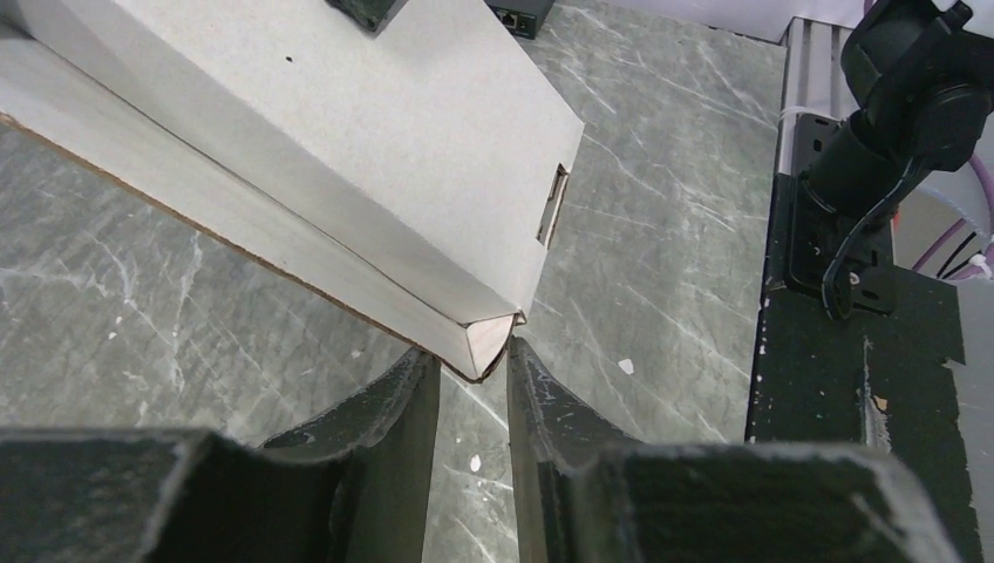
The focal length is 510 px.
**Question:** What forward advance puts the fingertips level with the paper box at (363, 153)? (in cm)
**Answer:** Approx. 1.2 centimeters

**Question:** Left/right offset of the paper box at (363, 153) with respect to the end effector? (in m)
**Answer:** Left 0.023 meters

